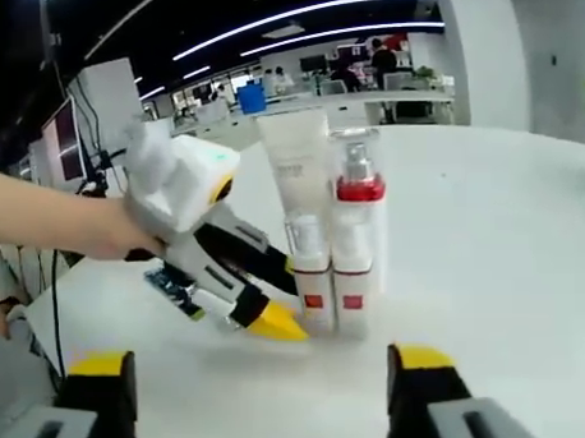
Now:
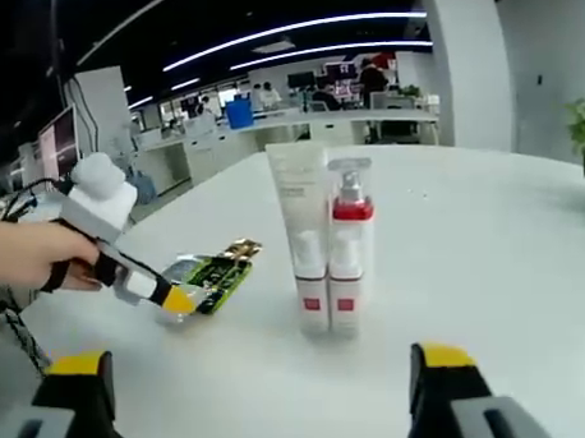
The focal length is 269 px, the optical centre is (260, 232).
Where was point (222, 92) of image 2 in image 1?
[235, 79]
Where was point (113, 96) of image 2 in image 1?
[122, 88]
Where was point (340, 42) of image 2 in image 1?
[350, 25]
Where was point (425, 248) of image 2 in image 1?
[446, 234]
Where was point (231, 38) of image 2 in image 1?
[239, 25]
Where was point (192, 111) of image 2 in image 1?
[205, 99]
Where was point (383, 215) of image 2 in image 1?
[396, 200]
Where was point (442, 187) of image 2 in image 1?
[461, 167]
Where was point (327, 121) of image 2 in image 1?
[341, 104]
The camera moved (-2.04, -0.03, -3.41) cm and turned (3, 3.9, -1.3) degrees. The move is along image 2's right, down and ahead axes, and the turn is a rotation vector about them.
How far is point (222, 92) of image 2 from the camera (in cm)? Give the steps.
In image 1: (235, 79)
Lens distortion: too large to triangulate
Estimated depth ≈ 527.0 cm
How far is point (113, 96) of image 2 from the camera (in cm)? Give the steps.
In image 1: (122, 88)
Lens distortion: too large to triangulate
Estimated depth ≈ 374.6 cm
